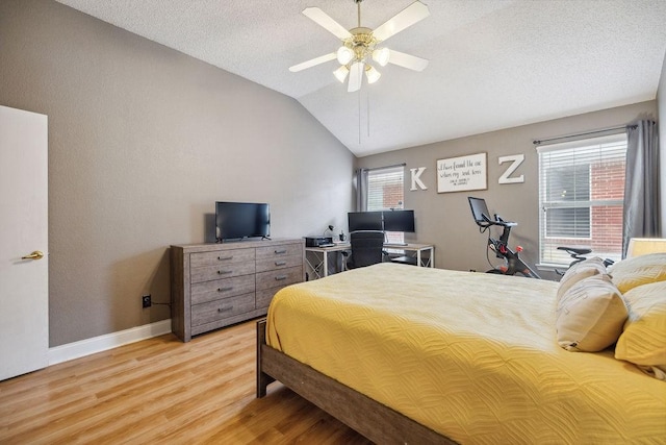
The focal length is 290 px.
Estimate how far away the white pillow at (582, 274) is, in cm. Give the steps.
Opposite edges: (556, 295), (605, 267)
True size ≈ 30.3 cm
Size in pixels = √((605 - 556)² + (295 - 267)²) = 56 px
Depth = focal length × true size / size in pixels = 290 × 30.3 / 56 = 156.9 cm
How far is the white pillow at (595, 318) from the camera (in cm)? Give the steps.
Opposite edges: (596, 274), (596, 352)
True size ≈ 26.2 cm
Size in pixels = 352 - 274 = 78 px
Depth = focal length × true size / size in pixels = 290 × 26.2 / 78 = 97.4 cm
